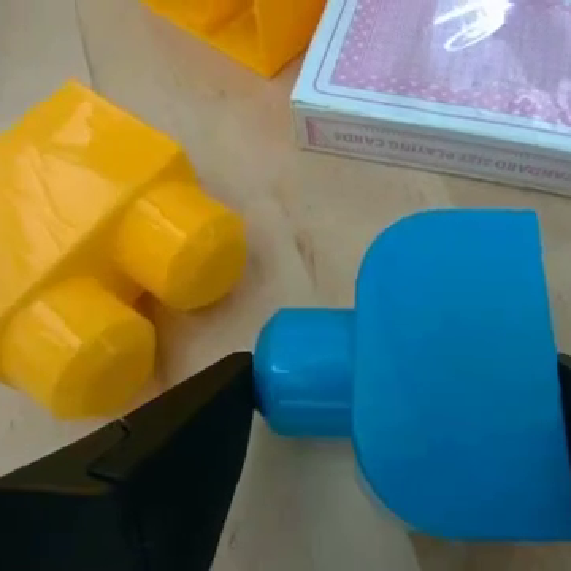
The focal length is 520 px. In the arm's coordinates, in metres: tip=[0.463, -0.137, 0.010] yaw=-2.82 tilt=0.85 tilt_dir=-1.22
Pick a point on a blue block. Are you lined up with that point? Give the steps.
Blue block: at (457, 373)
Where the gripper would land, going straight down: (404, 379)
Gap right in the picture ≈ 0.009 m
Gap up in the picture ≈ -0.005 m
Picture right, in the arm's axes = (cos(yaw), sin(yaw)) = (cos(-2.82), sin(-2.82)) = (-0.949, -0.316)
Picture up, in the arm's axes = (-sin(yaw), cos(yaw)) = (0.316, -0.949)
Move = gap right · picture right + gap up · picture up = 0.009 · (-0.949, -0.316) + (-0.005) · (0.316, -0.949) = (-0.010, 0.002) m
Goal = tip + move = (0.463, -0.137) + (-0.010, 0.002) = (0.453, -0.135) m
Length of the move = √((-0.010)² + 0.002²) = 0.010 m
Lined up (within 0.02 m)? 0.010 < 0.02, so yes
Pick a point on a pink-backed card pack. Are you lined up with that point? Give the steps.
Pink-backed card pack: at (473, 80)
Where the gripper would land, going straight down: (404, 379)
Gap right in the picture ≈ 0.023 m
Gap up in the picture ≈ 0.083 m
Picture right, in the arm's axes = (cos(yaw), sin(yaw)) = (cos(-2.82), sin(-2.82)) = (-0.949, -0.316)
Picture up, in the arm's axes = (-sin(yaw), cos(yaw)) = (0.316, -0.949)
Move = gap right · picture right + gap up · picture up = 0.023 · (-0.949, -0.316) + 0.083 · (0.316, -0.949) = (0.004, -0.086) m
Goal = tip + move = (0.463, -0.137) + (0.004, -0.086) = (0.467, -0.223) m
Length of the move = √(0.004² + (-0.086)²) = 0.086 m
Lined up (within 0.02 m)? 0.086 ≥ 0.02, so no
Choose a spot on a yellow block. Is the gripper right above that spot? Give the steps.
Yellow block: at (53, 286)
Where the gripper would land, going straight down: (404, 379)
Gap right in the picture ≈ -0.072 m
Gap up in the picture ≈ 0.015 m
Picture right, in the arm's axes = (cos(yaw), sin(yaw)) = (cos(-2.82), sin(-2.82)) = (-0.949, -0.316)
Picture up, in the arm's axes = (-sin(yaw), cos(yaw)) = (0.316, -0.949)
Move = gap right · picture right + gap up · picture up = -0.072 · (-0.949, -0.316) + 0.015 · (0.316, -0.949) = (0.073, 0.009) m
Goal = tip + move = (0.463, -0.137) + (0.073, 0.009) = (0.536, -0.128) m
Length of the move = √(0.073² + 0.009²) = 0.074 m
Lined up (within 0.02 m)? 0.074 ≥ 0.02, so no
